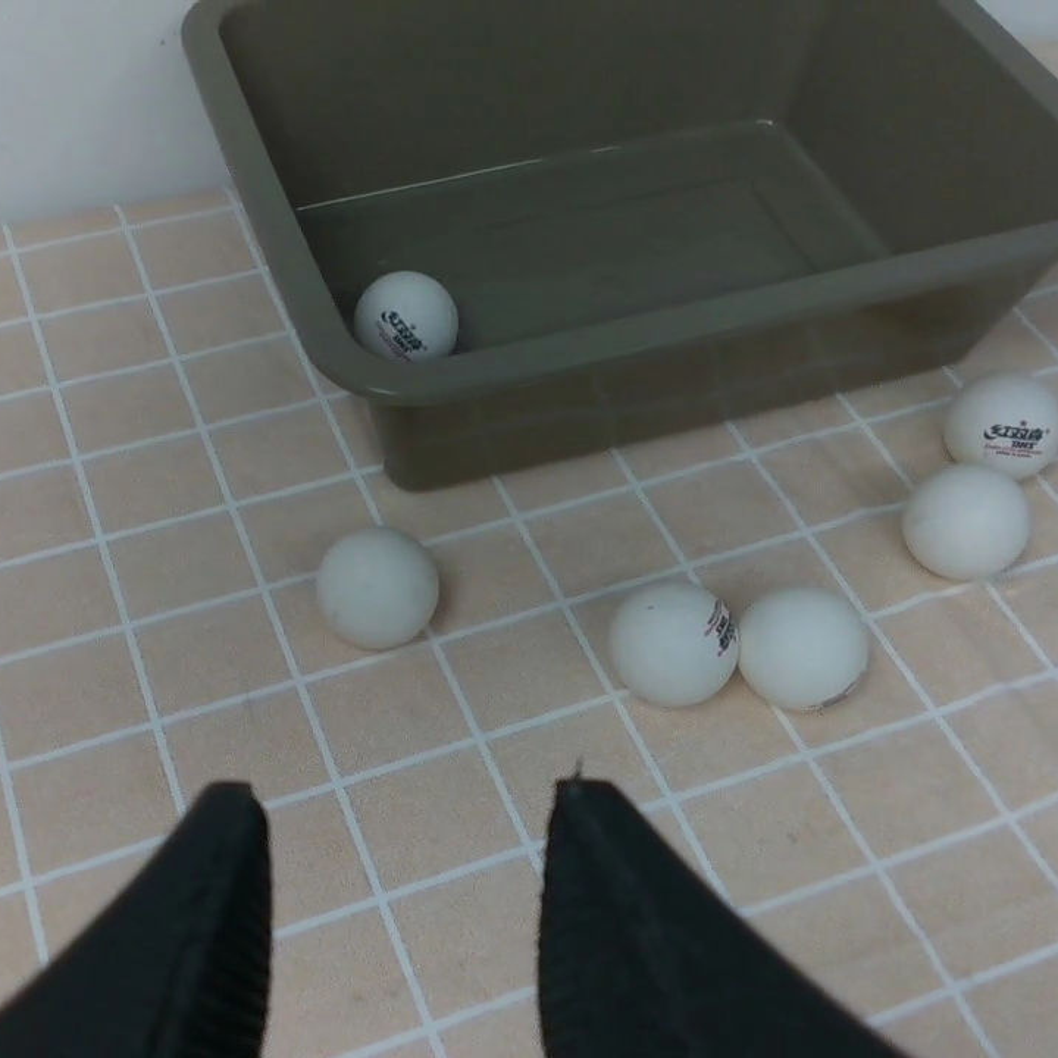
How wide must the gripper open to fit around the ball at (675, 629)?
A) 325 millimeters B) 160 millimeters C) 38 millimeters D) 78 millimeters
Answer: C
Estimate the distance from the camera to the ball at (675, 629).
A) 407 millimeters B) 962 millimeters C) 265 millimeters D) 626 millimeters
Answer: A
